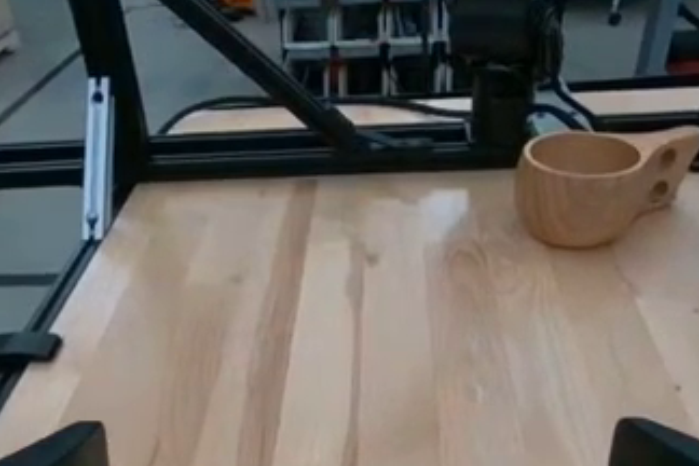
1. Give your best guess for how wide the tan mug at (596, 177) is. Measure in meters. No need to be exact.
Approx. 0.08 m.
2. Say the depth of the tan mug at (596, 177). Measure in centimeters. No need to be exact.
Approx. 49 cm.
